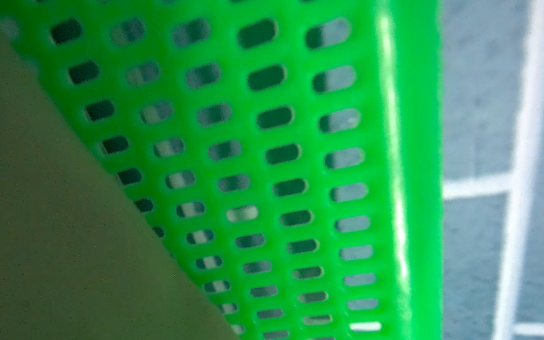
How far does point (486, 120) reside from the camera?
105mm

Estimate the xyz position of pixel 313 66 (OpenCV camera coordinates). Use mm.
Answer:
(8, -18, 69)

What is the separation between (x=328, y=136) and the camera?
0.236 feet

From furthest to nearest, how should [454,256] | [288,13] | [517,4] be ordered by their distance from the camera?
1. [454,256]
2. [517,4]
3. [288,13]

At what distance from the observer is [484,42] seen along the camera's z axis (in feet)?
0.32

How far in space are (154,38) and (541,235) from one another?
0.13 meters

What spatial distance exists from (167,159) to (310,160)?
0.03 m

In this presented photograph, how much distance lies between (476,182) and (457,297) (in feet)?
0.16

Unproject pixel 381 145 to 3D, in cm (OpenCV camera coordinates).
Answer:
(2.3, -0.4, 7.3)

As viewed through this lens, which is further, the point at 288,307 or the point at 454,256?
the point at 454,256

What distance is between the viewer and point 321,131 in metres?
0.07

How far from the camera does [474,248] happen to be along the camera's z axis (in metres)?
0.12

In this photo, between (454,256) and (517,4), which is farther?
(454,256)

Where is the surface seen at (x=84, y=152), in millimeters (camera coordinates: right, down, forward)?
(-43, -4, 73)

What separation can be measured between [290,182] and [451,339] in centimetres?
12.1

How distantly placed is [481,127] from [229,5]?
8.3cm

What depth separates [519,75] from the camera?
10.0cm

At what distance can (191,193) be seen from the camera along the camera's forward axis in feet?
0.25

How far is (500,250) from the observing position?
121mm

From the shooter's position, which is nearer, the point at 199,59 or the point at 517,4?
the point at 199,59

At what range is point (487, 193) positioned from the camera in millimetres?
114

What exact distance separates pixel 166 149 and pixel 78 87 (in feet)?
0.07

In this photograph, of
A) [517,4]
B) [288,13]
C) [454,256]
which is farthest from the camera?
[454,256]
